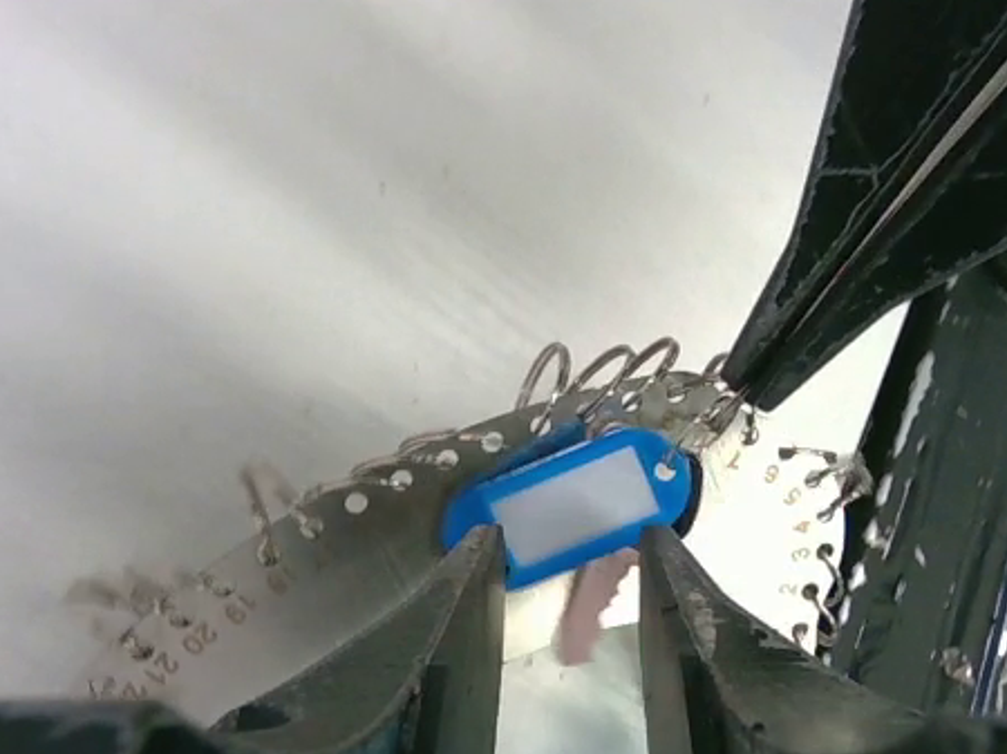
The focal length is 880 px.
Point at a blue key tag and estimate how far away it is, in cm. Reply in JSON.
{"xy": [580, 504], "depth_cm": 16.4}
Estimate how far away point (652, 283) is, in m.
0.28
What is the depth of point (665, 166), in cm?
29.4
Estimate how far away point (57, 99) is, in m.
0.22
